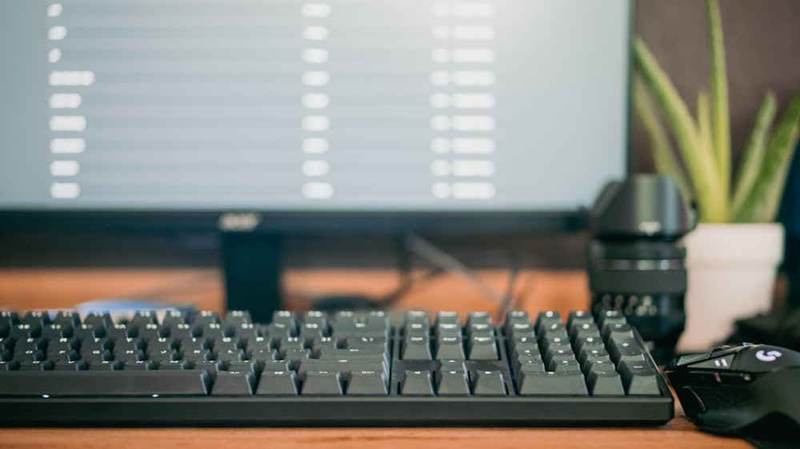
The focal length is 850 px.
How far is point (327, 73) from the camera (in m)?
0.707
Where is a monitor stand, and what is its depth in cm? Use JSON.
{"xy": [253, 273], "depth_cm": 74.2}
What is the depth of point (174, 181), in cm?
71.6
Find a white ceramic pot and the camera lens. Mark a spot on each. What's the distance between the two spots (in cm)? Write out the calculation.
White ceramic pot: at (728, 279), depth ≈ 69.2 cm
Camera lens: at (642, 257), depth ≈ 63.3 cm
Offset in the image plane ≈ 8.9 cm
Depth offset = 69.2 − 63.3 = 5.9 cm
Total distance = √(offset in the image plane² + depth offset²) = √(8.9² + 5.9²) = 10.7 cm
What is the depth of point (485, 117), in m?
0.707
